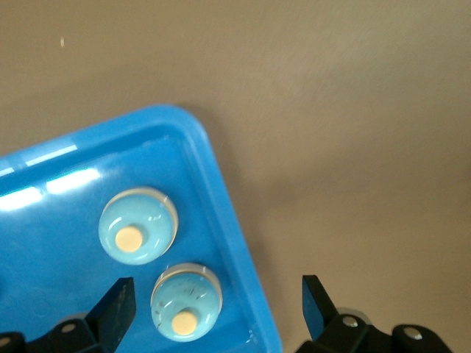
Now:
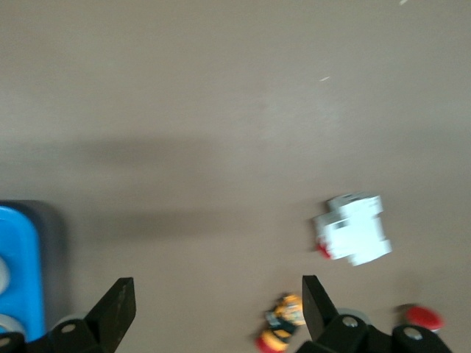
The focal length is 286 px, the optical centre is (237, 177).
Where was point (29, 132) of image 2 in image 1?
[142, 17]
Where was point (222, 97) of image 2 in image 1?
out of view
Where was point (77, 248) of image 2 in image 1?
[245, 151]
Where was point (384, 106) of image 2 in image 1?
out of view
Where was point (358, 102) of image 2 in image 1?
out of view
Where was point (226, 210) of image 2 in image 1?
[409, 38]
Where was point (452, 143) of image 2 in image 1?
out of view
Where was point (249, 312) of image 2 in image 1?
out of view
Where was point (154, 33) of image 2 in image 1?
out of view
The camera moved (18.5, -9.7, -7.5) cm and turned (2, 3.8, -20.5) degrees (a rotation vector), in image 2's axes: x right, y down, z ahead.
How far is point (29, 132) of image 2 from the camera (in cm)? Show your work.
Same point in image 1: (142, 17)
Lens distortion: small
Without the rotation = (142, 17) rotated by (-2, -3.8, 20.5) degrees = (184, 1)
Disparity in x = 184 - 29 = 155 px
Pixels from centre = 184 - 237 = -53 px
Depth = (focal length × move right - pixels from centre × move ahead) / disparity = (286 × 18.5 - (-53) × (-7.5)) / 155 = (5291 - 397.5) / 155 = 4893.5 / 155 = 31.6 cm
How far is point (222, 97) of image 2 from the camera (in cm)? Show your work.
Same point in image 1: out of view, so can't triangulate
Depth by eye ≈ 32.5 cm
